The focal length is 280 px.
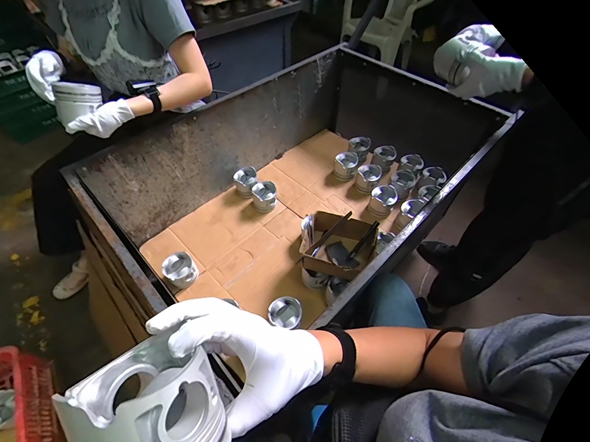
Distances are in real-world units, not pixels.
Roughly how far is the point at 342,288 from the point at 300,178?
1.744 feet

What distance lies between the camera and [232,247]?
1011 millimetres

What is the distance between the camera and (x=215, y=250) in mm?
1005

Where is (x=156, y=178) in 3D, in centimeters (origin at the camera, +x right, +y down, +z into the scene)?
(-44.3, -13.5, 91.2)

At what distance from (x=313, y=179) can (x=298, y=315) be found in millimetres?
604

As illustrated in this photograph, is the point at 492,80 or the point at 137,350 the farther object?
the point at 492,80

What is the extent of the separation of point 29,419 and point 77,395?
876 millimetres

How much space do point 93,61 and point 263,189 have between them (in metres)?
0.626

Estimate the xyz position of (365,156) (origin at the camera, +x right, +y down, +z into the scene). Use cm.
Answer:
(30.0, -27.4, 120.7)

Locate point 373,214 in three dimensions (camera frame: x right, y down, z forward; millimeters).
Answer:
(294, -24, 1064)

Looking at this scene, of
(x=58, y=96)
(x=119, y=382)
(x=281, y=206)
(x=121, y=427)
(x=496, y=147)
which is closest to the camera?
(x=121, y=427)

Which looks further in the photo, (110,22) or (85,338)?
(85,338)

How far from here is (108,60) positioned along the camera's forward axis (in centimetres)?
79.7

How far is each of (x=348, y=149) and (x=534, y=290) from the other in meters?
0.931

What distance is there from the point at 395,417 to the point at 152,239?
3.223 feet

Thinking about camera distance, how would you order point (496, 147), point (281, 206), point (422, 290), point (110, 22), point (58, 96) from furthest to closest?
point (422, 290) > point (281, 206) > point (496, 147) > point (110, 22) > point (58, 96)

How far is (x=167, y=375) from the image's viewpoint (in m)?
0.196

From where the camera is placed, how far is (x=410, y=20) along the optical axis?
5.196 feet

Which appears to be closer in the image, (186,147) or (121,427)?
(121,427)

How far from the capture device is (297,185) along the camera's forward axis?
117.9cm

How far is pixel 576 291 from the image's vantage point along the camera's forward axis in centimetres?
107.9

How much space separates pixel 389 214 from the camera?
1.046m

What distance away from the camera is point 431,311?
3.529ft
